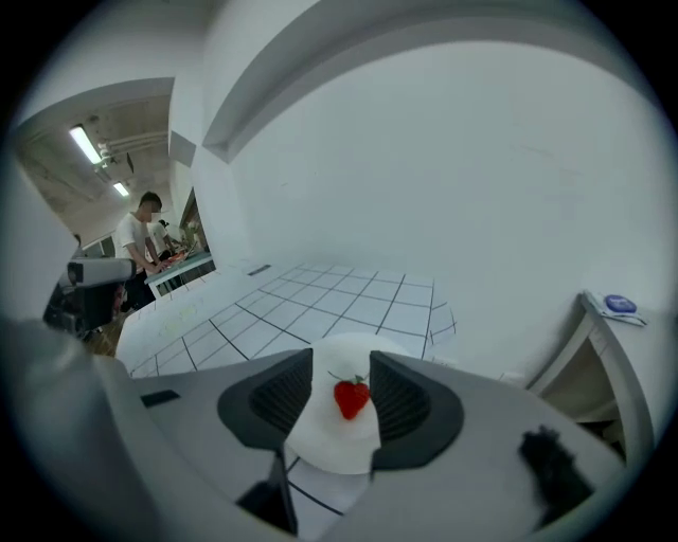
Measured from the camera, point x=345, y=127 is 14.0 in away.
In this image, the depth of the small red strawberry at x=352, y=398 is roughly 5.0 in.
Ranking point x=377, y=307 and point x=450, y=319 by depth, the farther comes out as point x=450, y=319.
The distance between the lens and point x=253, y=345 is 8.6 in.
As far as I can tell, point x=399, y=199 is 14.6 in from the camera.
The estimated depth of point x=392, y=198 from the camera is 15.0 in.
The distance from the camera to point x=210, y=216 is 30.9 in.
